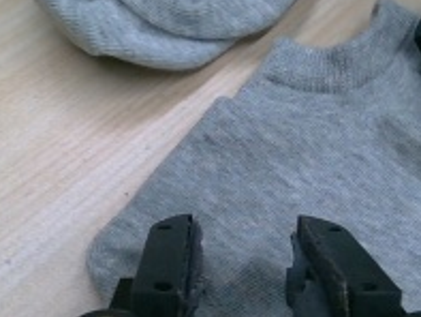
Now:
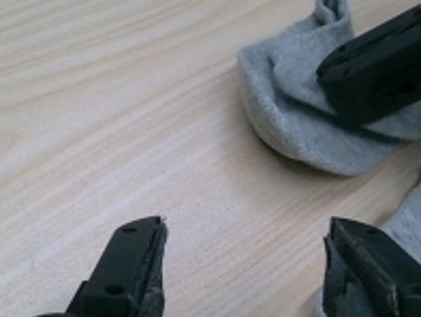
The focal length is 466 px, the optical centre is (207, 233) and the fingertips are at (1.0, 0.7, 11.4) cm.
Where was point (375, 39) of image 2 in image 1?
out of view
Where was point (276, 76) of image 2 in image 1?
out of view
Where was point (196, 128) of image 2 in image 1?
out of view
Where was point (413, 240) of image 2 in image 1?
[232, 143]
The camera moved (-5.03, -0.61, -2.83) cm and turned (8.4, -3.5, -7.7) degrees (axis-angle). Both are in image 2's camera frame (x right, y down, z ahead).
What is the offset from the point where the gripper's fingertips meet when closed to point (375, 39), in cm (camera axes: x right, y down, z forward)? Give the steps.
Match in image 1: out of view, so can't triangulate
Estimated depth ~ 16.5 cm
Right of the camera = (x - centre x) * depth / focal length = (375 - 207) * 16.5 / 466 = 5.9 cm
Down from the camera = (y - centre y) * depth / focal length = (39 - 233) * 16.5 / 466 = -6.9 cm
From the fingertips = (right, down, depth) - fingertips = (5.9, -6.9, 16.5) - (1.0, 0.7, 11.4) = (4.9, -7.6, 5.1) cm
Would the fingertips close on that exact spot? no
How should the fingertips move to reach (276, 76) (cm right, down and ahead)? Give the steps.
Match in image 1: out of view, so can't triangulate
Estimated depth ~ 19.2 cm
Right of the camera = (x - centre x) * depth / focal length = (276 - 207) * 19.2 / 466 = 2.8 cm
Down from the camera = (y - centre y) * depth / focal length = (76 - 233) * 19.2 / 466 = -6.5 cm
From the fingertips = (right, down, depth) - fingertips = (2.8, -6.5, 19.2) - (1.0, 0.7, 11.4) = (1.8, -7.2, 7.8) cm
Would the fingertips close on that exact spot? no
